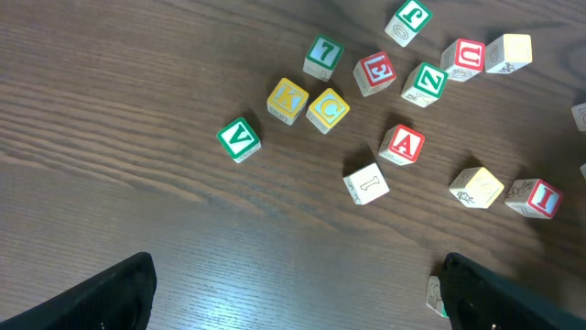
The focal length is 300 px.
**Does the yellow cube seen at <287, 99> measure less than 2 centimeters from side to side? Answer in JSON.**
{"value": false}

